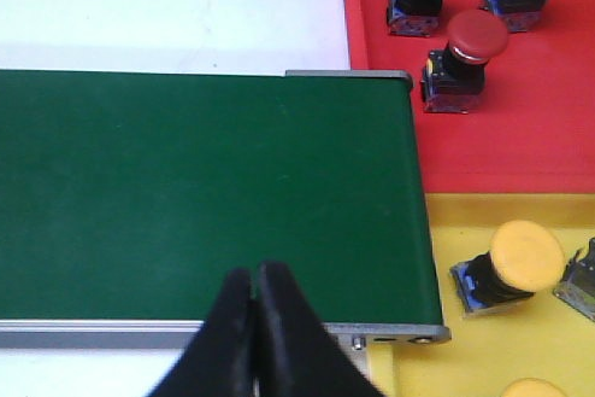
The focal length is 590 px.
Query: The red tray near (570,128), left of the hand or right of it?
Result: right
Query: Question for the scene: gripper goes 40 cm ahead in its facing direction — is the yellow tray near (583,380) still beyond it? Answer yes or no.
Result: no
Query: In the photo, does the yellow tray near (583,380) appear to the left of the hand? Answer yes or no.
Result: no
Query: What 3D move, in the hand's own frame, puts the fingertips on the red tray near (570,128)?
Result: 22.3 cm to the right, 6.5 cm down, 31.2 cm forward
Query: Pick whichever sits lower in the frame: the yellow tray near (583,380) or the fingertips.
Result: the yellow tray near (583,380)
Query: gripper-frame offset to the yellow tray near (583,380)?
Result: 18.9 cm to the right, 17.7 cm down, 18.4 cm forward
